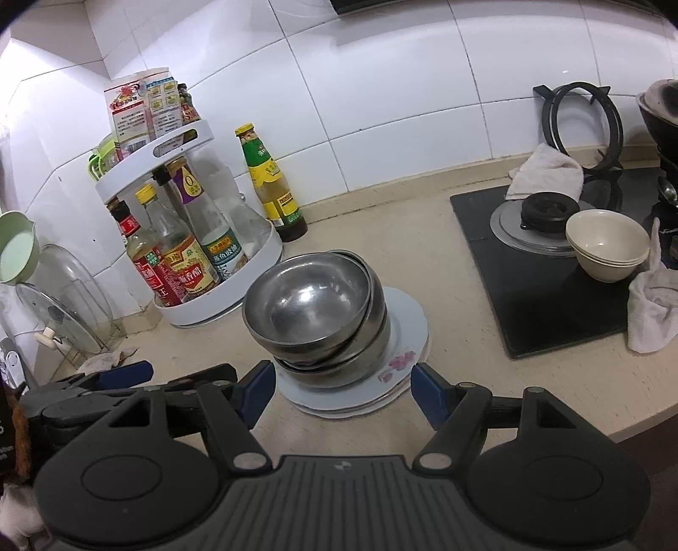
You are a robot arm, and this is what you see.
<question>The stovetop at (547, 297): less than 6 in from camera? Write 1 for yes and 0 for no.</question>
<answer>0</answer>
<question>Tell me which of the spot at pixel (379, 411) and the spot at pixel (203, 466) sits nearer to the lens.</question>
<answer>The spot at pixel (203, 466)</answer>
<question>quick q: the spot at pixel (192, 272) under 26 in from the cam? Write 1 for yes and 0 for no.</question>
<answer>1</answer>
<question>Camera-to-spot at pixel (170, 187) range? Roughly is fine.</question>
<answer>~20 in</answer>
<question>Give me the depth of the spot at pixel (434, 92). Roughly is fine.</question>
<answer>~20 in</answer>
